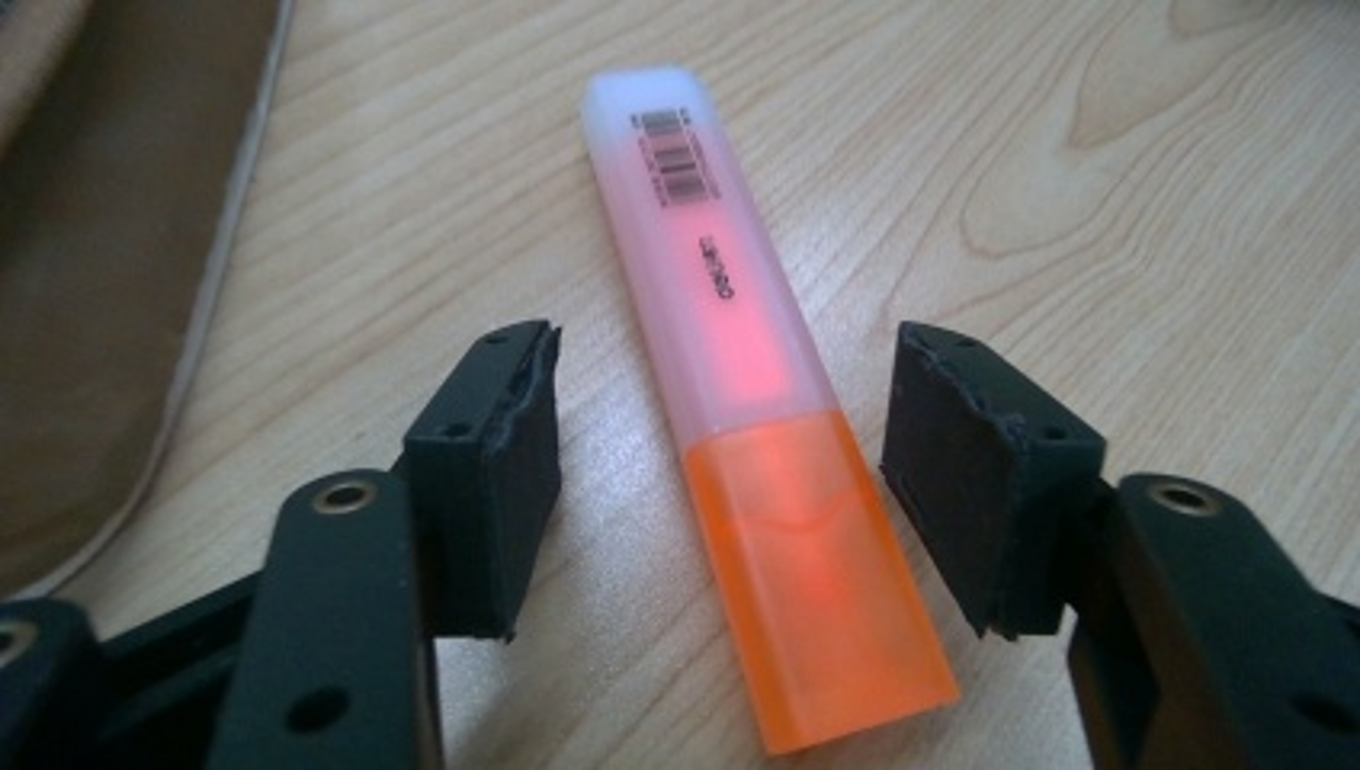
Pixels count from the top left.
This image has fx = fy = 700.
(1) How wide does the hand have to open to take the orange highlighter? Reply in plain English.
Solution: About 2.5 centimetres across.
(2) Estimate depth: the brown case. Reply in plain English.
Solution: About 10.0 centimetres.
